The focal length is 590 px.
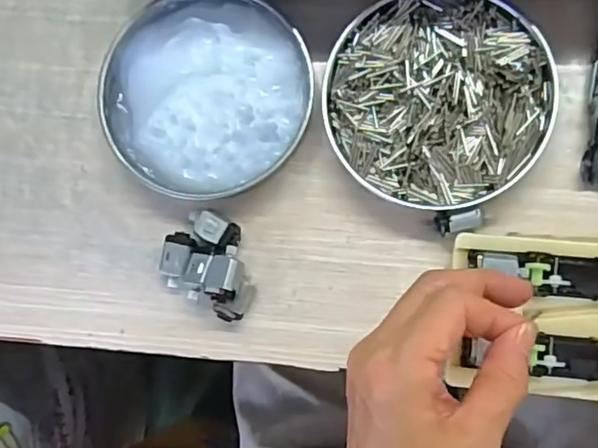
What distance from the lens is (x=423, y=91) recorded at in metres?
0.352

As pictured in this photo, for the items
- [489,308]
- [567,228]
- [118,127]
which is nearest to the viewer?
[489,308]

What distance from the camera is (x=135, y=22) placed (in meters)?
0.396

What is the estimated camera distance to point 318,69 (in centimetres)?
36.7

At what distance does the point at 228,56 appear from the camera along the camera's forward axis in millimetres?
372

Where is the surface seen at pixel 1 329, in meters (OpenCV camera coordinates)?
(-0.194, 0.071, 0.402)

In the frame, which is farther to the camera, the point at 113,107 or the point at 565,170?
the point at 113,107

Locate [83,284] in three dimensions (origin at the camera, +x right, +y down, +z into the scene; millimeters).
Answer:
(-138, 40, 393)

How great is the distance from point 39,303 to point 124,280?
0.058m

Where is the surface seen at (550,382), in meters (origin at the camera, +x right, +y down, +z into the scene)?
(0.144, 0.091, 0.318)

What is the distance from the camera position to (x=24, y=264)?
0.401m

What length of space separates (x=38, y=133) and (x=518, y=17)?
0.319 metres

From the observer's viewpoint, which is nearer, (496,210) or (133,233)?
(496,210)

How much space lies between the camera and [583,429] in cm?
40.1

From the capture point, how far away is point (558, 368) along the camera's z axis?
0.317m

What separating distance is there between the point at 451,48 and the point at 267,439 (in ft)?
1.097

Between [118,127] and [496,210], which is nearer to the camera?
[496,210]

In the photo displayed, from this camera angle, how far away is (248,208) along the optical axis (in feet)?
1.255

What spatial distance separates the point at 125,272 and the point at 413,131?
205 mm

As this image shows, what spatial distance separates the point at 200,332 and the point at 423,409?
0.180 meters

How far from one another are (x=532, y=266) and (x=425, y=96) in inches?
4.69

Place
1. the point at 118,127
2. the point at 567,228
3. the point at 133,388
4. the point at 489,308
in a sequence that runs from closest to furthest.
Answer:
the point at 489,308
the point at 567,228
the point at 118,127
the point at 133,388

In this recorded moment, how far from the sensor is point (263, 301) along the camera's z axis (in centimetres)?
37.2
